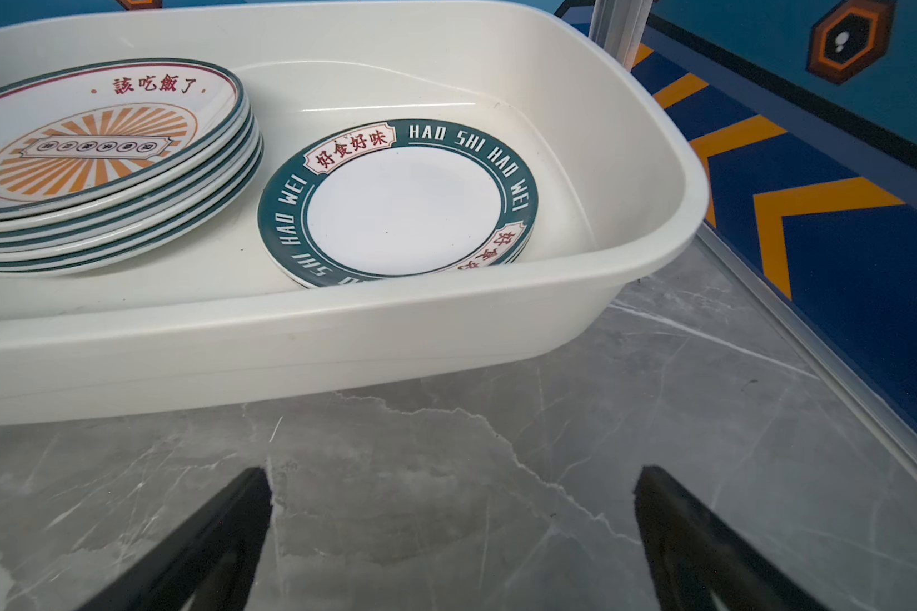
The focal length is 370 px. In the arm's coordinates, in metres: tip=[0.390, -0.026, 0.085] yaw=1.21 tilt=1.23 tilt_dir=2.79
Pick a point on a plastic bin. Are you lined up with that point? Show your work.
Plastic bin: at (187, 327)
Where the gripper would land if it went straight down: (450, 549)
Gap right in the picture ≈ -0.074 m
Gap up in the picture ≈ 0.035 m
Picture right, in the arm's axes = (cos(yaw), sin(yaw)) = (cos(1.21), sin(1.21)) = (0.353, 0.936)
Picture up, in the arm's axes = (-sin(yaw), cos(yaw)) = (-0.936, 0.353)
Move = gap right × picture right + gap up × picture up = -0.074 × (0.353, 0.936) + 0.035 × (-0.936, 0.353) = (-0.059, -0.057) m
Target = tip + move = (0.390, -0.026) + (-0.059, -0.057) = (0.331, -0.083) m
Length of the move = √((-0.059)² + (-0.057)²) = 0.082 m
Lined up (within 0.02 m)? 0.082 ≥ 0.02, so no
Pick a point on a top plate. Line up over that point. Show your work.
Top plate: at (69, 135)
Where the gripper would land if it went straight down: (450, 549)
Gap right in the picture ≈ -0.276 m
Gap up in the picture ≈ 0.228 m
Picture right, in the arm's axes = (cos(yaw), sin(yaw)) = (cos(1.21), sin(1.21)) = (0.353, 0.936)
Picture up, in the arm's axes = (-sin(yaw), cos(yaw)) = (-0.936, 0.353)
Move = gap right × picture right + gap up × picture up = -0.276 × (0.353, 0.936) + 0.228 × (-0.936, 0.353) = (-0.311, -0.178) m
Target = tip + move = (0.390, -0.026) + (-0.311, -0.178) = (0.079, -0.204) m
Length of the move = √((-0.311)² + (-0.178)²) = 0.358 m
Lined up before moving (within 0.02 m)? 0.358 ≥ 0.02, so no
